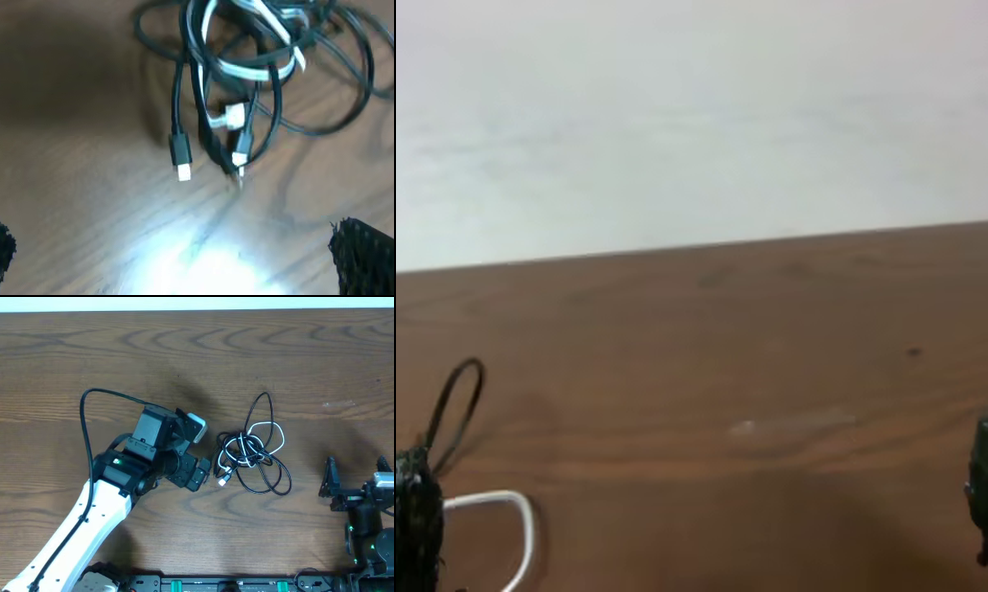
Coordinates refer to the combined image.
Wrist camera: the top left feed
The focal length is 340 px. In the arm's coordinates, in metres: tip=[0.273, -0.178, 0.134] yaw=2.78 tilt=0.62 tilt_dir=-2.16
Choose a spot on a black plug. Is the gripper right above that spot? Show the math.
Black plug: at (181, 155)
Going straight down, the gripper lands at: (138, 197)
Error right in the image ≈ 0.022 m
Error up in the image ≈ 0.029 m
Image right, in the arm's axes = (cos(yaw), sin(yaw)) = (cos(2.78), sin(2.78)) = (-0.935, 0.354)
Image up, in the arm's axes = (-sin(yaw), cos(yaw)) = (-0.354, -0.935)
Move = error right × image right + error up × image up = 0.022 × (-0.935, 0.354) + 0.029 × (-0.354, -0.935) = (-0.031, -0.019) m
Goal = tip + move = (0.273, -0.178) + (-0.031, -0.019) = (0.242, -0.197) m
Length of the move = √((-0.031)² + (-0.019)²) = 0.036 m
Lined up (within 0.02 m)? 0.036 ≥ 0.02, so no
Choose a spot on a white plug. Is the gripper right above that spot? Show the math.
White plug: at (228, 119)
Going straight down, the gripper lands at: (138, 197)
Error right in the image ≈ 0.060 m
Error up in the image ≈ 0.055 m
Image right, in the arm's axes = (cos(yaw), sin(yaw)) = (cos(2.78), sin(2.78)) = (-0.935, 0.354)
Image up, in the arm's axes = (-sin(yaw), cos(yaw)) = (-0.354, -0.935)
Move = error right × image right + error up × image up = 0.060 × (-0.935, 0.354) + 0.055 × (-0.354, -0.935) = (-0.076, -0.030) m
Goal = tip + move = (0.273, -0.178) + (-0.076, -0.030) = (0.197, -0.208) m
Length of the move = √((-0.076)² + (-0.030)²) = 0.082 m
Lined up (within 0.02 m)? 0.082 ≥ 0.02, so no
